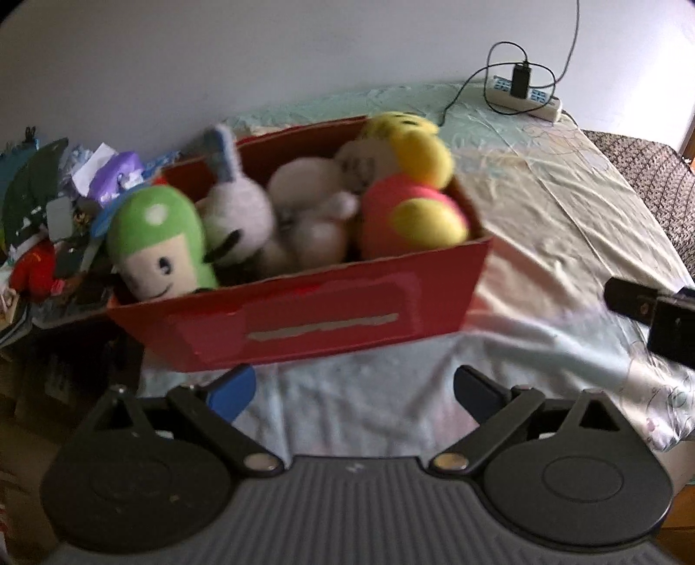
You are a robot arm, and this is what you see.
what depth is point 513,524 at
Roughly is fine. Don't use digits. thirty-nine millimetres
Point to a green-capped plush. 157,244
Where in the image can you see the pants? no pants in this image
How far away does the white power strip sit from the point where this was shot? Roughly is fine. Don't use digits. five hundred four millimetres
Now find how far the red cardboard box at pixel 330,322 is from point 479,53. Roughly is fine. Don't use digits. seven hundred eleven millimetres
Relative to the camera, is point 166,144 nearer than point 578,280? no
